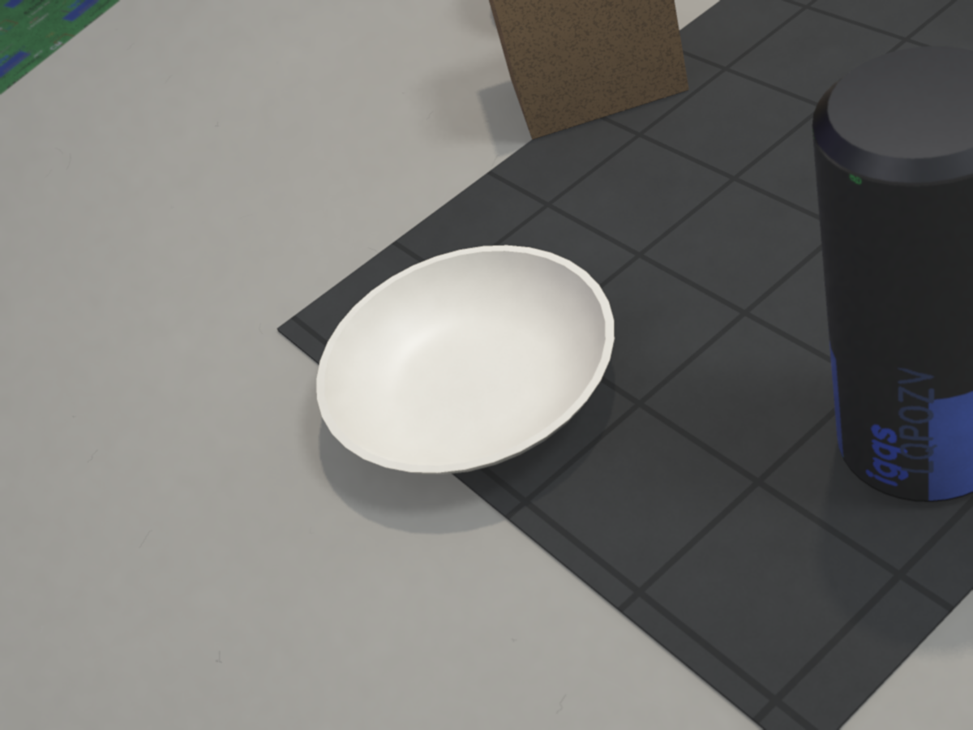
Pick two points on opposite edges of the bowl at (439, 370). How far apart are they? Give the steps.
Actual size ≈ 11.0 cm
Endpoints: (322, 417), (608, 303)
Size in pixels = √((608 - 322)² + (417 - 303)²) = 308 px
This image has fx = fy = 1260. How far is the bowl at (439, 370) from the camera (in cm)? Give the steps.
Depth = focal length × actual size / size in pixels = 1260 × 11.0 / 308 = 45.0 cm
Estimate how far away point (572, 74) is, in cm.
54.5
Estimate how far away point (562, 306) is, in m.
0.471
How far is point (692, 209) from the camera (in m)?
0.507
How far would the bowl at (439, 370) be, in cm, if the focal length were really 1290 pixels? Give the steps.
Depth = focal length × actual size / size in pixels = 1290 × 11.0 / 308 = 46.1 cm
